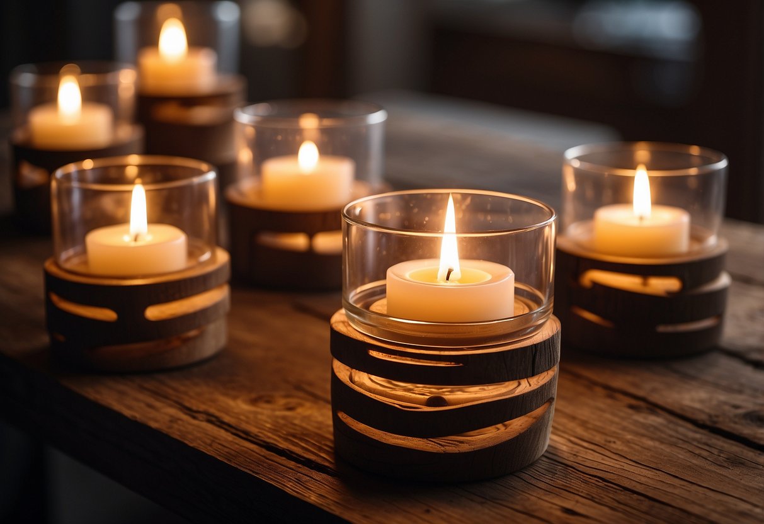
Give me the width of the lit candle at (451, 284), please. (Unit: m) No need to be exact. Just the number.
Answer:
0.04
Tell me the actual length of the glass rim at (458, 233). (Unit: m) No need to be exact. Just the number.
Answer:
0.07
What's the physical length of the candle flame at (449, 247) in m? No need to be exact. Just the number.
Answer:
0.03
